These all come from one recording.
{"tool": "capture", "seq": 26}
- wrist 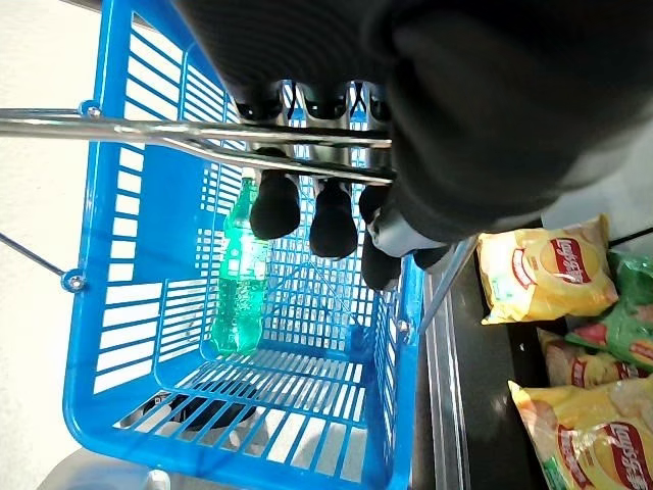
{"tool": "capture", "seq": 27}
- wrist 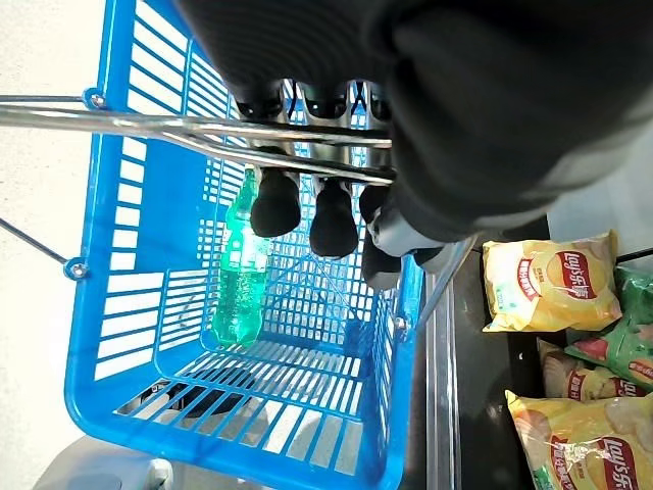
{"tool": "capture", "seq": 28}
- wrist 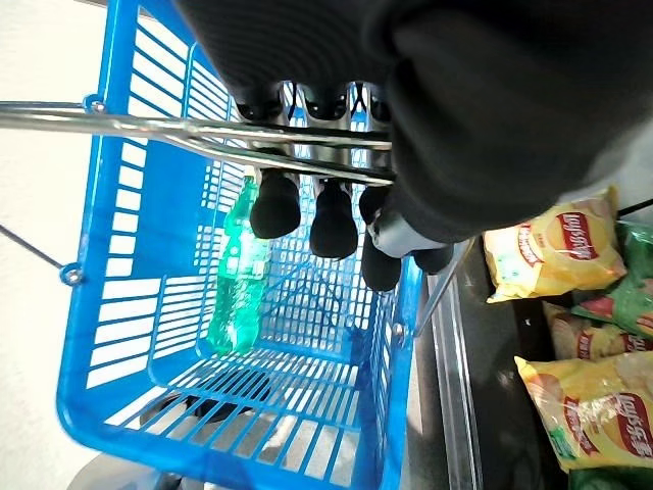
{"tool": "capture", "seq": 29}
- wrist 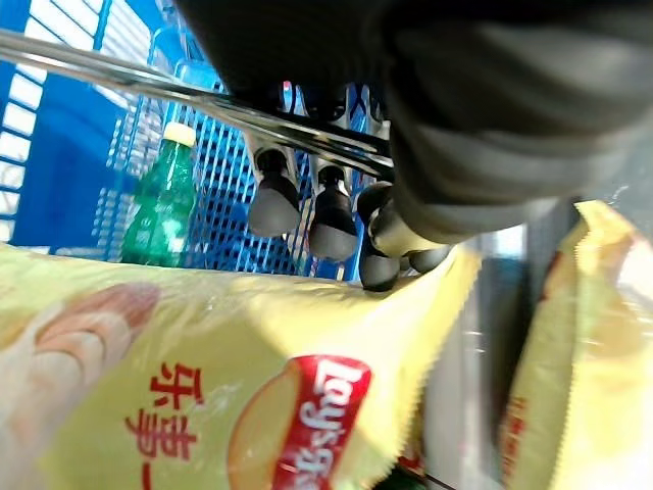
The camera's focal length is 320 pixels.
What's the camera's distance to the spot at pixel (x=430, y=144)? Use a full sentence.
Measured from the camera, the spot at pixel (x=430, y=144) is 60 mm away.
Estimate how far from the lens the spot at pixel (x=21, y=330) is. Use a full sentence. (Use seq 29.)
The spot at pixel (x=21, y=330) sits 126 mm from the camera.
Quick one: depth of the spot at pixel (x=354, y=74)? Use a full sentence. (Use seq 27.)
The spot at pixel (x=354, y=74) is at a depth of 72 mm.
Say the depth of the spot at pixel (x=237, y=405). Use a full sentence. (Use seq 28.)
The camera sees the spot at pixel (x=237, y=405) at a depth of 296 mm.
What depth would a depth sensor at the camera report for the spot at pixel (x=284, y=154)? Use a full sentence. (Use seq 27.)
The camera is separated from the spot at pixel (x=284, y=154) by 109 mm.
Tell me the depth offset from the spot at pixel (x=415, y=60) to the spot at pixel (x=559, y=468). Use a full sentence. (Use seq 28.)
The distance from the camera to the spot at pixel (x=559, y=468) minus the distance to the spot at pixel (x=415, y=60) comes out to 368 mm.
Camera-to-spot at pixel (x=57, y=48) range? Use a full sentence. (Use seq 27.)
The spot at pixel (x=57, y=48) has a depth from the camera of 906 mm.
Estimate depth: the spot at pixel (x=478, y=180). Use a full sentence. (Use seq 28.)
The spot at pixel (x=478, y=180) lies at roughly 62 mm from the camera.
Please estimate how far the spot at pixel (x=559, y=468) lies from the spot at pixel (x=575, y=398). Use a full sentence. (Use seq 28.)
The spot at pixel (x=559, y=468) and the spot at pixel (x=575, y=398) sit about 106 mm from each other.
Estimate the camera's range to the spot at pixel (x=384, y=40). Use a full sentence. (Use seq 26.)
The z-distance from the camera to the spot at pixel (x=384, y=40) is 57 mm.
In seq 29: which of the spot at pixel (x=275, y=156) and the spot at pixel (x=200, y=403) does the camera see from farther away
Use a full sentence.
Between the spot at pixel (x=275, y=156) and the spot at pixel (x=200, y=403), the one lying at greater depth is the spot at pixel (x=275, y=156).
